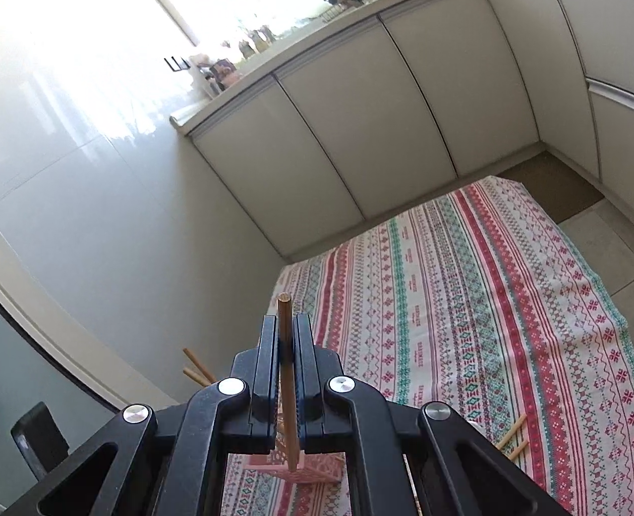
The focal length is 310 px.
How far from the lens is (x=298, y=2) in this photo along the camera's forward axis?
1042mm

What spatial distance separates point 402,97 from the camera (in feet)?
2.97

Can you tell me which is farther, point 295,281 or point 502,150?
point 502,150

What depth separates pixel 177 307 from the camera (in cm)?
74.5

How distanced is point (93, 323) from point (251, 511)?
1.550 feet

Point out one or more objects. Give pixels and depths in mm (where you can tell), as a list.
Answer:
- cloth (473,309): 410 mm
- single wooden chopstick (287,374)
- basket (311,468): 275 mm

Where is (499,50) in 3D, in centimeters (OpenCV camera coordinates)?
(64.7, -68.8, 74.4)

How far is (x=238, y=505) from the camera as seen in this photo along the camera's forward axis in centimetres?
33.4

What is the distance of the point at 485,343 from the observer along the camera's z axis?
35.9cm

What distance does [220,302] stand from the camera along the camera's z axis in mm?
905

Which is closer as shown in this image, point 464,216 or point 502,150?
point 464,216

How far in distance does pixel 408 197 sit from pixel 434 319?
0.79 meters

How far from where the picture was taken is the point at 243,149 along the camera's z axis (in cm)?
106.0

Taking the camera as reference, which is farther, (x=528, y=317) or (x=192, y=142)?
(x=192, y=142)

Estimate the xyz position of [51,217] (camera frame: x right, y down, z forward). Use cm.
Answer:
(-56.4, -8.2, 47.8)

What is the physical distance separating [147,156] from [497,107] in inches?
47.23

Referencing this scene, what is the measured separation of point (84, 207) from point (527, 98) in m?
1.43

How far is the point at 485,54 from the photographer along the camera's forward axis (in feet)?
2.50
